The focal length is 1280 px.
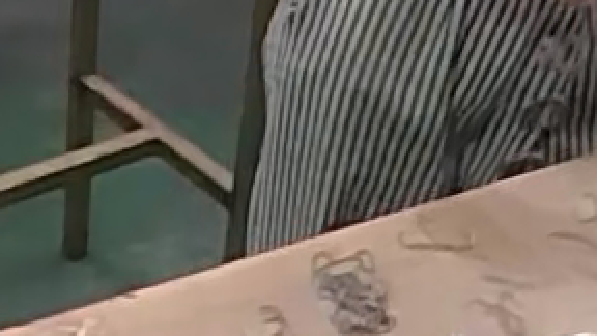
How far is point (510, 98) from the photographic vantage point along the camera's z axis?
114.4cm

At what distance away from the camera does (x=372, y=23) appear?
113.6cm

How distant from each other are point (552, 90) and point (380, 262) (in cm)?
36.5

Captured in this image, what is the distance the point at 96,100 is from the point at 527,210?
1.221 m

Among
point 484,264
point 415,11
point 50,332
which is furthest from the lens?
point 415,11

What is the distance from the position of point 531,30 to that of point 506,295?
345mm

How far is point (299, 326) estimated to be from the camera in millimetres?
750

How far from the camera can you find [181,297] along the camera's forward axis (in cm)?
75.5

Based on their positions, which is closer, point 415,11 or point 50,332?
point 50,332

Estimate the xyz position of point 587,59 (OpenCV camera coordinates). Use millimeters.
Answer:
(242, -91, 1093)

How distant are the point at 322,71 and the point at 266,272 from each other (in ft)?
1.464

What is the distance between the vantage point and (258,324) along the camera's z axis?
74.4cm

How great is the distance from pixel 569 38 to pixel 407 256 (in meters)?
0.320

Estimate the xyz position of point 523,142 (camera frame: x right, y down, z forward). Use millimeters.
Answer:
(199, -23, 1152)

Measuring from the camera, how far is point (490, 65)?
3.719ft

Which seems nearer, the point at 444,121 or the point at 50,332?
the point at 50,332

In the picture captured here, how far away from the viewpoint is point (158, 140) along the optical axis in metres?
1.876

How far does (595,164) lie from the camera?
955 mm

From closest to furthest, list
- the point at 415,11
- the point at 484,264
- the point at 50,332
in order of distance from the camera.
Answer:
the point at 50,332 < the point at 484,264 < the point at 415,11

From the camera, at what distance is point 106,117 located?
200.5cm

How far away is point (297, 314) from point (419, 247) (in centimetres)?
11.6

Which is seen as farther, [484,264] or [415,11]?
[415,11]

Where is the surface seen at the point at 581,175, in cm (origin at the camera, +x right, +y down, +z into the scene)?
(20.3, 0.5, 93.5)
